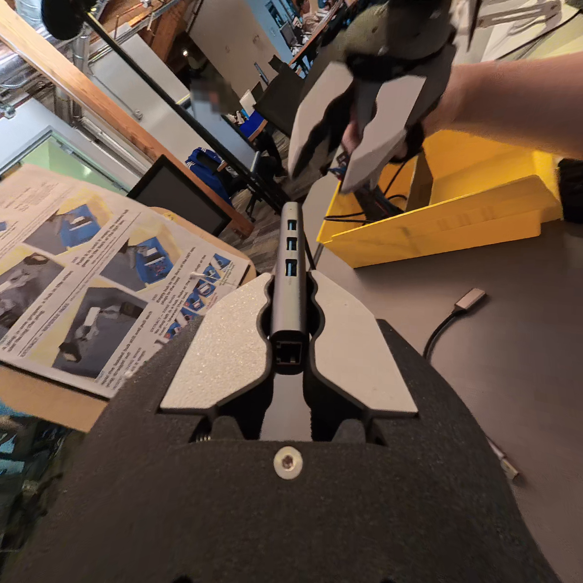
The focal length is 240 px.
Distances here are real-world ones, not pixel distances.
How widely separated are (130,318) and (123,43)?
6358 millimetres

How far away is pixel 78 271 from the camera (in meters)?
0.359

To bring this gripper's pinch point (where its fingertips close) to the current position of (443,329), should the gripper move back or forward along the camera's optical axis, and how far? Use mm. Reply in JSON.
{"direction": "forward", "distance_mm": 167}

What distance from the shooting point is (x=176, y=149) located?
15.170 feet

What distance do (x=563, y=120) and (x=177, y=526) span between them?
37.0cm

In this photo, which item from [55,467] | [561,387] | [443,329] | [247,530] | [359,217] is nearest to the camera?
[247,530]

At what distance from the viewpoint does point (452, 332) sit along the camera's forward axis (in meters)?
0.303

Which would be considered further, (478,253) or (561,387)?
(478,253)

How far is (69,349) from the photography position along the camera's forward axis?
12.94 inches

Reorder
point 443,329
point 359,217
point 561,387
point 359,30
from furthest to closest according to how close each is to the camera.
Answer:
point 359,217 > point 443,329 > point 561,387 > point 359,30

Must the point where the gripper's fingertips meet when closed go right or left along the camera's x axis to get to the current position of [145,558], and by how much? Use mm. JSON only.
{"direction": "left", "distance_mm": 22}

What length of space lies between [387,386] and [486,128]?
31.1cm

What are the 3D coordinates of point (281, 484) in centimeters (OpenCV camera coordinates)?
(-0.2, 3.7, 4.6)

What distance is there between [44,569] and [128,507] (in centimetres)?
1.3

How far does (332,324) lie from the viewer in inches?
3.58

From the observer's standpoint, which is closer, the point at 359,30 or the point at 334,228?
the point at 359,30

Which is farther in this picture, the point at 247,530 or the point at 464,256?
the point at 464,256

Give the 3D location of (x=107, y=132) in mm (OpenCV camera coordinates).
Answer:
(-2889, -2497, 3849)

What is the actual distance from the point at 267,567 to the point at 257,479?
0.012 metres

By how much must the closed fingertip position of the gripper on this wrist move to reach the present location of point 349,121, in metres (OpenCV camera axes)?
(0.054, -0.146, 0.078)

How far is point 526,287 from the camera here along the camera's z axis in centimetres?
27.8

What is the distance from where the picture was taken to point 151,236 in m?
0.410

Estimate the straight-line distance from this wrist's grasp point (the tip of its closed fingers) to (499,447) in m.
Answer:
0.255

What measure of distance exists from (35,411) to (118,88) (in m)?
5.805

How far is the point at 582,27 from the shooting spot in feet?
1.563

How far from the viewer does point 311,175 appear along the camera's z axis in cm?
292.2

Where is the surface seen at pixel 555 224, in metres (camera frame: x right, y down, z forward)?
(0.317, -0.081, 0.293)
